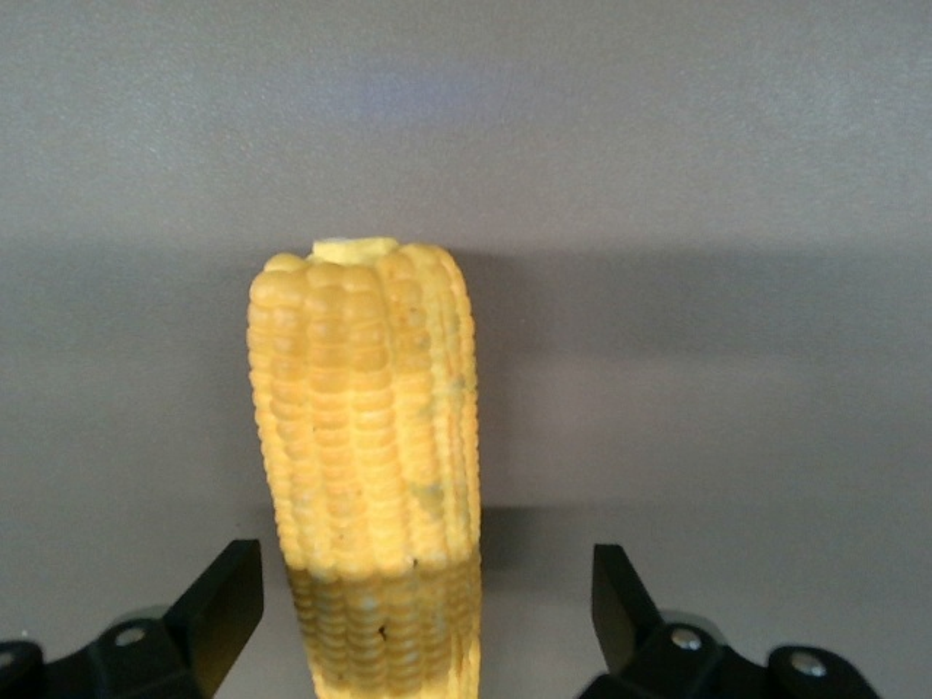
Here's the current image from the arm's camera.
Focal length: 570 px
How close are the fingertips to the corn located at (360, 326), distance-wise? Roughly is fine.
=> 9 centimeters
